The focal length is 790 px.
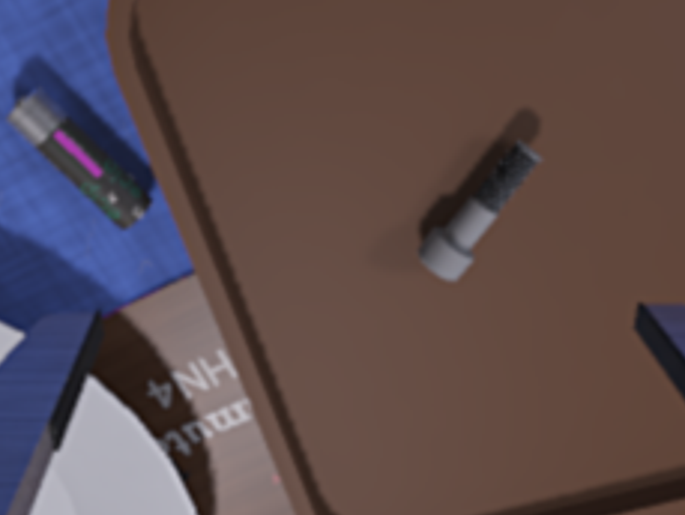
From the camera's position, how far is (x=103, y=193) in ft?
0.775

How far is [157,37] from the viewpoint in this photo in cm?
22.5

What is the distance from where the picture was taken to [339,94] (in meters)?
0.237

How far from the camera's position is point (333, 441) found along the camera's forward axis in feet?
0.974

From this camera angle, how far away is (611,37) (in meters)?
0.236

